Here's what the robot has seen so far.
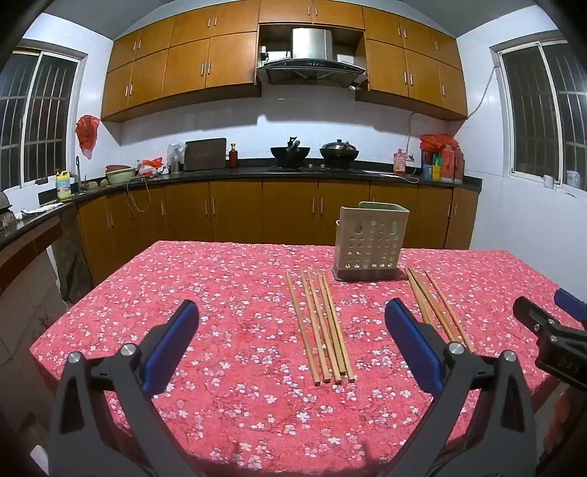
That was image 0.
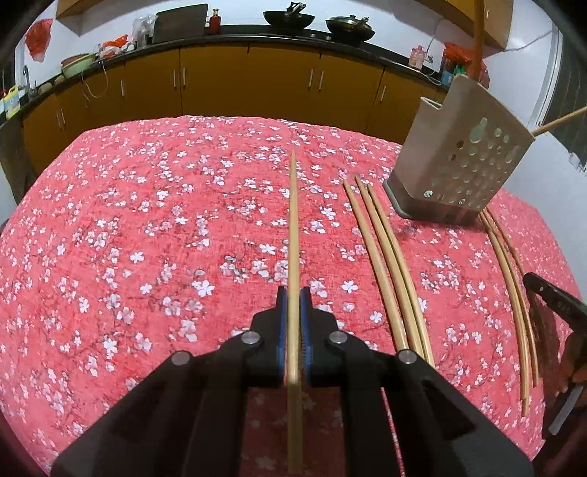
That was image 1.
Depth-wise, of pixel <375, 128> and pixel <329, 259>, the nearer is pixel <329, 259>.
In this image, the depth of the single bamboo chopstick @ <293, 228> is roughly 15 centimeters.
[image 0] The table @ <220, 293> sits 37 centimeters from the camera.
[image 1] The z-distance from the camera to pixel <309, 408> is 9 centimeters.
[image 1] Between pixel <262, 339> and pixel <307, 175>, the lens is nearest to pixel <262, 339>.
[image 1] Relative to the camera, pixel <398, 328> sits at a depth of 12 centimeters.
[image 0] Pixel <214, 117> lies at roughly 180 centimeters from the camera.
